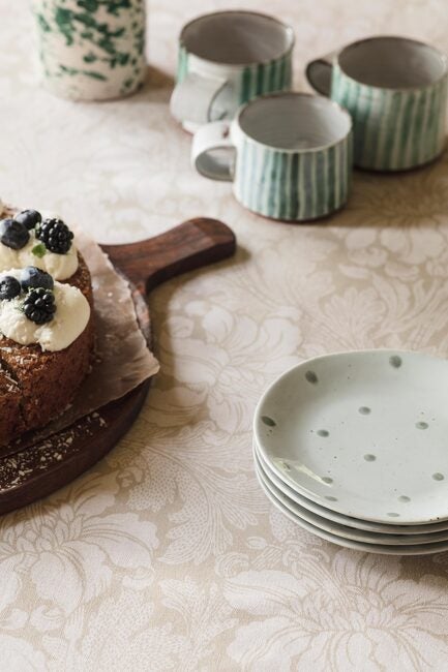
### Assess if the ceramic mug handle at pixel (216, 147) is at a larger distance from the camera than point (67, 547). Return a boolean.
true

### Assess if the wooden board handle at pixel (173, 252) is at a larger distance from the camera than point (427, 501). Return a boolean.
true

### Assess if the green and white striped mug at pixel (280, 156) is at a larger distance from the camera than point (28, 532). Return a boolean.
true

